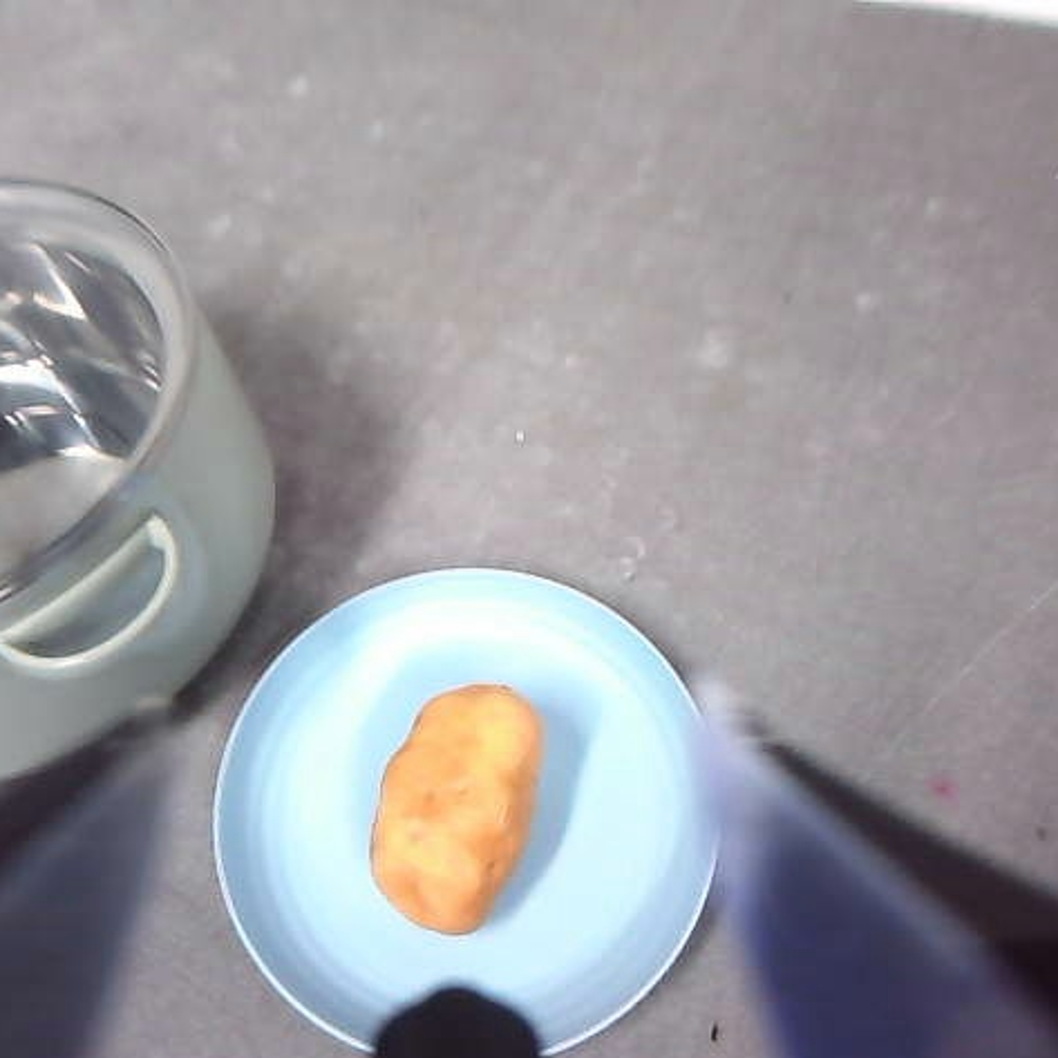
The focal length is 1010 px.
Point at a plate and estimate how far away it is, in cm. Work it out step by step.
Position in the image: (314, 830)
Opposite edges: (463, 979), (468, 568)
Apparent span = √((468 − 463)² + (979 − 568)²) = 411 px
Actual span ≈ 16.8 cm
Distance from the camera = focal length × actual span ÷ apparent span = 1010 × 16.8 ÷ 411 = 41.3 cm
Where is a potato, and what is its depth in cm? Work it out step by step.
Position in the image: (455, 806)
Opposite edges: (427, 930), (484, 683)
Apparent span = √((484 − 427)² + (930 − 683)²) = 253 px
Actual span ≈ 9.1 cm
Distance from the camera = focal length × actual span ÷ apparent span = 1010 × 9.1 ÷ 253 = 36.3 cm
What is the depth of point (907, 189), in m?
0.577
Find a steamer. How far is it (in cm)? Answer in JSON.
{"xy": [191, 560], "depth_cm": 39.9}
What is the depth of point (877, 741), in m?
0.412
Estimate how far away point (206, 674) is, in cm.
46.7
